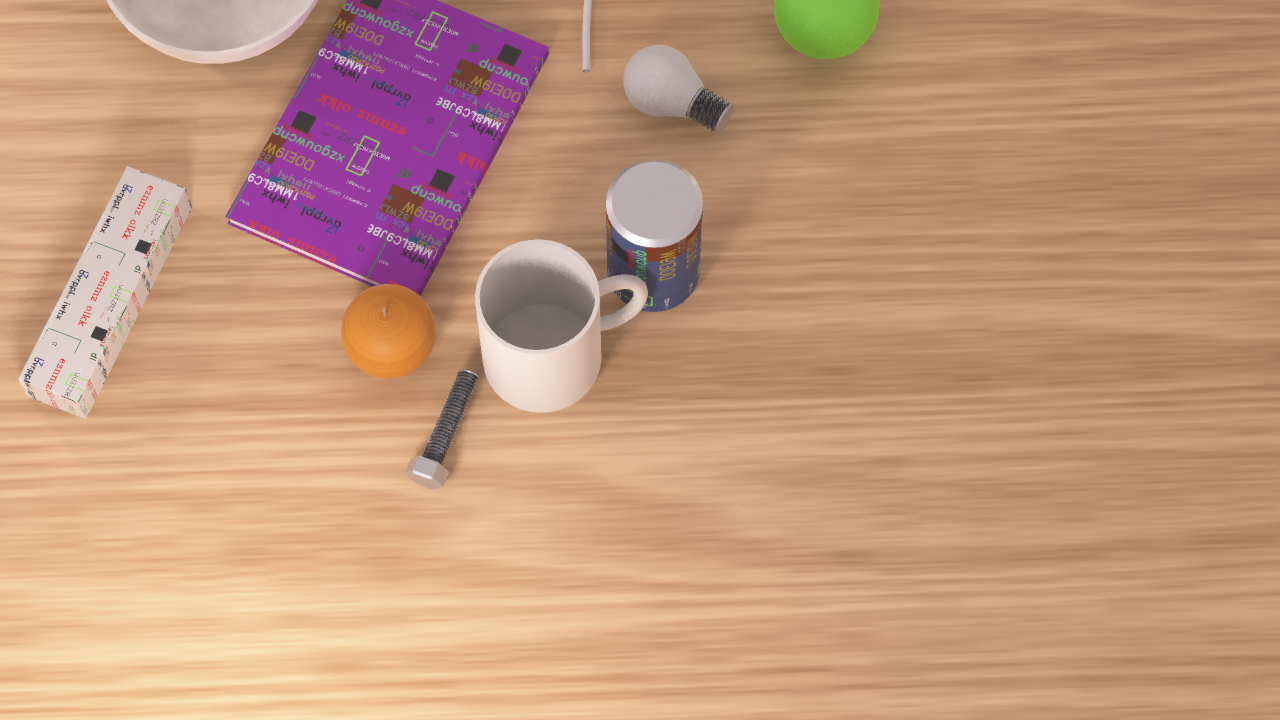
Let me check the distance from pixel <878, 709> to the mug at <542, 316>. 0.37 metres
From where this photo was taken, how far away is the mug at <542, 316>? 2.15 metres
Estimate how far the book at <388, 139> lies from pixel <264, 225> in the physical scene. 0.11 metres
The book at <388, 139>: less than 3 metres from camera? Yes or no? yes
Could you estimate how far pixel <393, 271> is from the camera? 2.16 metres
